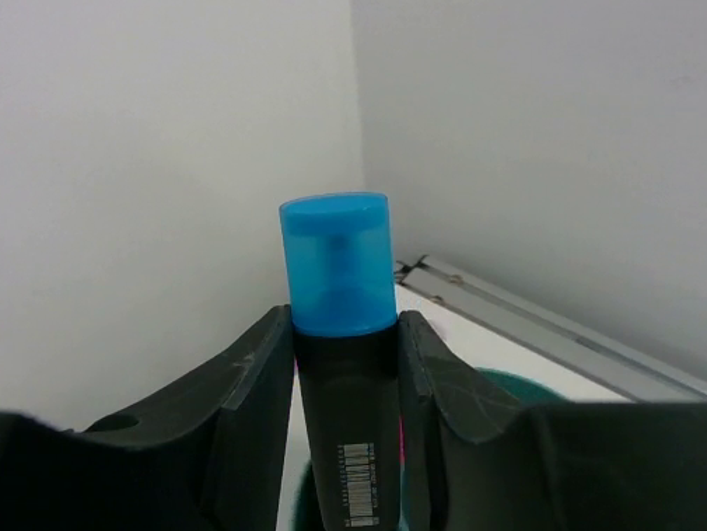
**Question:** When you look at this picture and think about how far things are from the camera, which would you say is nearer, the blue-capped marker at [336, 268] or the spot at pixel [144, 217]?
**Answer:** The blue-capped marker at [336, 268]

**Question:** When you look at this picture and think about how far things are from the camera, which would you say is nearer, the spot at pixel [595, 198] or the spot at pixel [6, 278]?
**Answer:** The spot at pixel [6, 278]

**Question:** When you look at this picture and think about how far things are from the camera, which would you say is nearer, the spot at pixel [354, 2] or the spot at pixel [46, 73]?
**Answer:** The spot at pixel [46, 73]

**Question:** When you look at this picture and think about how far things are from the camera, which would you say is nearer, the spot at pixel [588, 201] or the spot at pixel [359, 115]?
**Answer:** The spot at pixel [588, 201]

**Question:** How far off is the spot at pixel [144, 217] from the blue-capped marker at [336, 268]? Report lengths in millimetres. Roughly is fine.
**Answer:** 268 mm

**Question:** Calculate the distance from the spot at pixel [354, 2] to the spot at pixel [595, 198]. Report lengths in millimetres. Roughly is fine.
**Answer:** 236 mm

